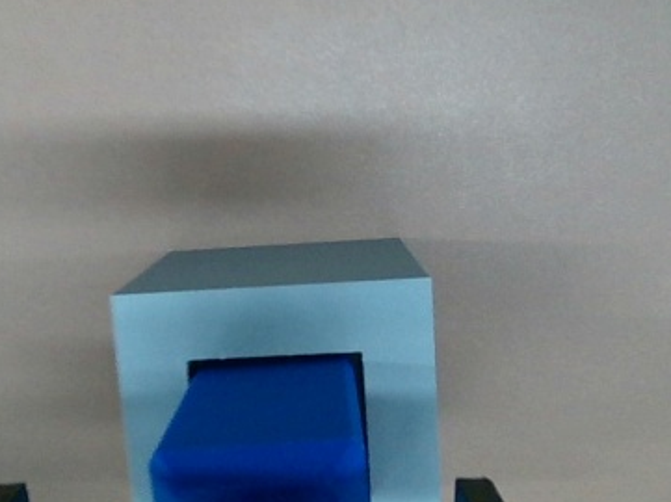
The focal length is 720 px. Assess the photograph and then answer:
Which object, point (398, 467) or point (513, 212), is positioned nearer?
point (398, 467)

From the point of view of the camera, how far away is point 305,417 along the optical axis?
16.6cm

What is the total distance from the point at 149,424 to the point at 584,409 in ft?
0.57

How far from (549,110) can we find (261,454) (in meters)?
0.18

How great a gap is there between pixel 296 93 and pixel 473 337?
117 mm

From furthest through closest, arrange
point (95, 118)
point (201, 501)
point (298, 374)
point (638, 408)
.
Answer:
point (638, 408)
point (95, 118)
point (298, 374)
point (201, 501)

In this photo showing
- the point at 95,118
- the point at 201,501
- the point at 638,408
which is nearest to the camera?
the point at 201,501

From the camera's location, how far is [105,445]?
0.942ft

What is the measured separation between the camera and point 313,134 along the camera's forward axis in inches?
10.72

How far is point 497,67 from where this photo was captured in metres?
0.27

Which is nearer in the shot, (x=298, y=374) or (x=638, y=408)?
(x=298, y=374)

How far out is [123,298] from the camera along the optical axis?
20.2cm

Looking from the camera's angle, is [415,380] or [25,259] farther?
[25,259]

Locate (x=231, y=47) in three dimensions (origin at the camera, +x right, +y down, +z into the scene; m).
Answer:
(-0.039, -0.077, 0.267)

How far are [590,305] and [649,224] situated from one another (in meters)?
0.04

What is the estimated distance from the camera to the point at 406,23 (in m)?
0.27

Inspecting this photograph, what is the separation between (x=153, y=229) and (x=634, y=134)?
188mm

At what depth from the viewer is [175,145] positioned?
0.27 meters

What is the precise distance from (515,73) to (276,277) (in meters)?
0.13

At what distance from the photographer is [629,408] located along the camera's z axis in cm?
29.1

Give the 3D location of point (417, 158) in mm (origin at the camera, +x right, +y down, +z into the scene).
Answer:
(31, -35, 275)

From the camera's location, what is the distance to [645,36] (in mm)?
271

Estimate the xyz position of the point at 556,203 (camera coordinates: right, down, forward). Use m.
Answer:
(0.084, -0.018, 0.279)
